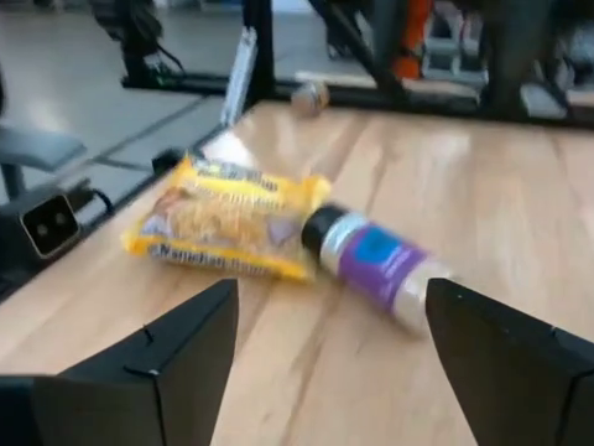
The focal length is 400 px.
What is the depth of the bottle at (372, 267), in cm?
27.2
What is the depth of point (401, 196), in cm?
40.1
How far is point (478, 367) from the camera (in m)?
0.08
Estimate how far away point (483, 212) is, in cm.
37.4
